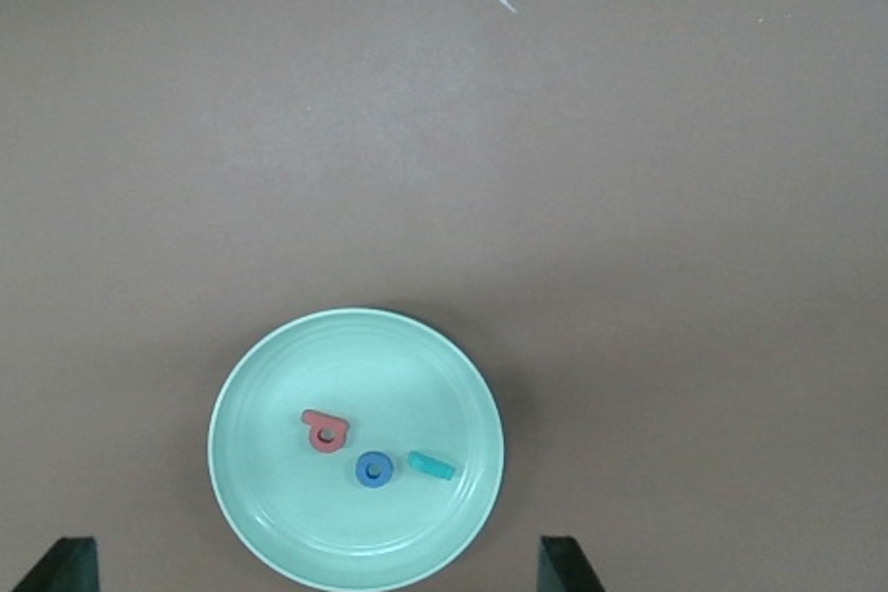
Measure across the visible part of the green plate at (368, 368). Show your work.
Real size ≈ 19.8 cm
Edge pixels: (208, 451), (502, 451)
Apparent size = 502 - 208 = 294 px
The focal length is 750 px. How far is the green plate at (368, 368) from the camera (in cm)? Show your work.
Depth = focal length · real size / apparent size = 750 · 19.8 / 294 = 50.5 cm
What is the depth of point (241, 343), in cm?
51.9
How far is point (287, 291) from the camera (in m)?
0.51
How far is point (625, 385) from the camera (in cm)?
51.4
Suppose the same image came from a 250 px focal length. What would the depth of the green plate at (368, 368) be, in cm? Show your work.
Depth = focal length · real size / apparent size = 250 · 19.8 / 294 = 16.8 cm
